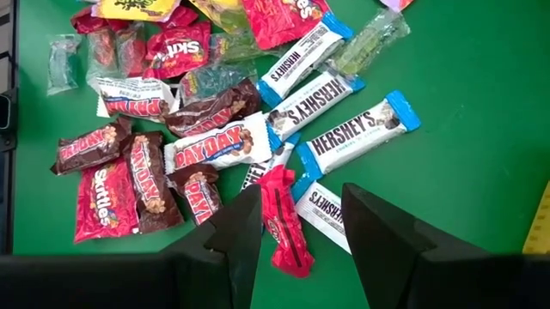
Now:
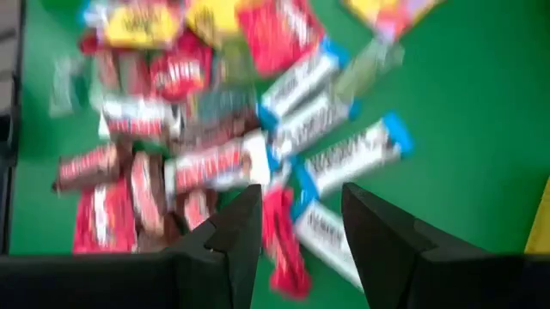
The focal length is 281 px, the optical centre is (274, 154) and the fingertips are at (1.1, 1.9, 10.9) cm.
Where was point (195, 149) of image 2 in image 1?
[194, 129]
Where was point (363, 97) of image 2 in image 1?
[366, 73]
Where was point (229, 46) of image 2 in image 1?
[228, 22]
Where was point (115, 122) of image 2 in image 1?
[113, 103]
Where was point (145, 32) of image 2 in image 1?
[141, 10]
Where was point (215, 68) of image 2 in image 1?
[214, 45]
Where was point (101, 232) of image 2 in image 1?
[103, 212]
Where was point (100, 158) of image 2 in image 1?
[99, 139]
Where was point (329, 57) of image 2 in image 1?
[333, 30]
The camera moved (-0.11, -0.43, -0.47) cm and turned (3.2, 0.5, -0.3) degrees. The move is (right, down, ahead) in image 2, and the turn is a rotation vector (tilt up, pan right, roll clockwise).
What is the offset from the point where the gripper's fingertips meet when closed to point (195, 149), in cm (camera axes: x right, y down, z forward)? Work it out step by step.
Match in image 1: (194, 129)
Lens distortion: small
Without the rotation = (194, 129) rotated by (-3.2, -0.5, 0.3) degrees = (192, 144)
Parallax in y = 144 - 149 = -5 px, too small to triangulate
Depth: about 24.6 cm
Right of the camera = (x - centre x) * depth / focal length = (195 - 274) * 24.6 / 281 = -6.9 cm
Down from the camera = (y - centre y) * depth / focal length = (149 - 154) * 24.6 / 281 = -0.4 cm
Offset = (right, down, depth) - fingertips = (-6.9, -0.4, 24.6) - (1.1, 1.9, 10.9) = (-8.0, -2.3, 13.7) cm
Between the fingers? no
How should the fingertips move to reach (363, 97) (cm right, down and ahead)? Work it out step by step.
Match in image 1: (366, 73)
Lens distortion: small
Without the rotation = (366, 73) rotated by (-3.2, -0.5, 0.3) degrees = (362, 90)
Parallax in y = 90 - 97 = -7 px, too small to triangulate
Depth: about 24.2 cm
Right of the camera = (x - centre x) * depth / focal length = (363 - 274) * 24.2 / 281 = 7.7 cm
Down from the camera = (y - centre y) * depth / focal length = (97 - 154) * 24.2 / 281 = -4.9 cm
Offset = (right, down, depth) - fingertips = (7.7, -4.9, 24.2) - (1.1, 1.9, 10.9) = (6.6, -6.8, 13.3) cm
Between the fingers? no
